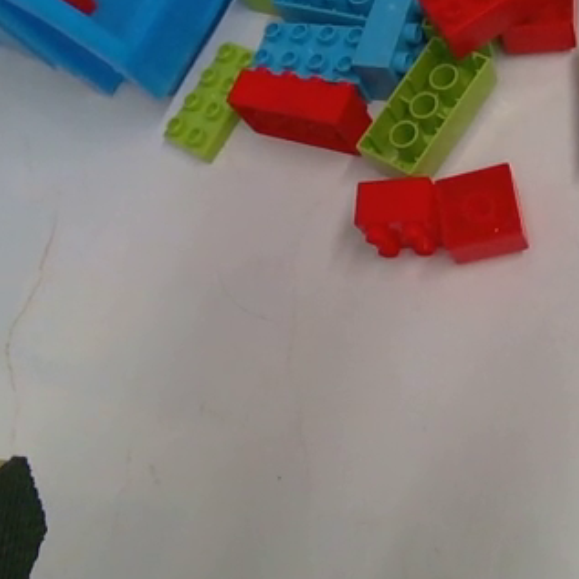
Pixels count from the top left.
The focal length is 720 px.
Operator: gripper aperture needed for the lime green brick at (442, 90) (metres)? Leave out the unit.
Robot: 0.036
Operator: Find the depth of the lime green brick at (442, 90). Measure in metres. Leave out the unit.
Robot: 0.317
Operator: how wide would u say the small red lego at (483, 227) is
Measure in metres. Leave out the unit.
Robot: 0.031
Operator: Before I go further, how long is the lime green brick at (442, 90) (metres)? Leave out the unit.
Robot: 0.062
